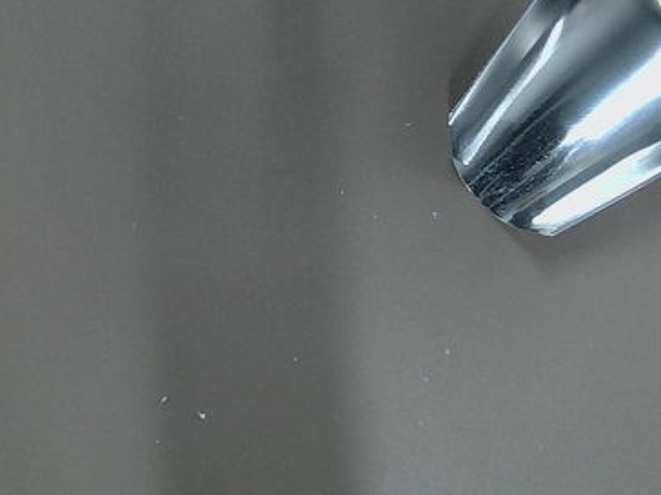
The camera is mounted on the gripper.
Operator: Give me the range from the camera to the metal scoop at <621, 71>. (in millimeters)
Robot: Roughly 349 mm.
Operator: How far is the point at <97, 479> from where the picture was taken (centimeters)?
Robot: Roughly 40.8 cm.
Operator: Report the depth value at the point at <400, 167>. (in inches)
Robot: Roughly 15.2 in.
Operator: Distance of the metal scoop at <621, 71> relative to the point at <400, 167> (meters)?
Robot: Roughly 0.106 m.
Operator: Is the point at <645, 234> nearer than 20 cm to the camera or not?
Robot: Nope.
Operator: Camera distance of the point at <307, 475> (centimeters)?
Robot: Roughly 39.4 cm.
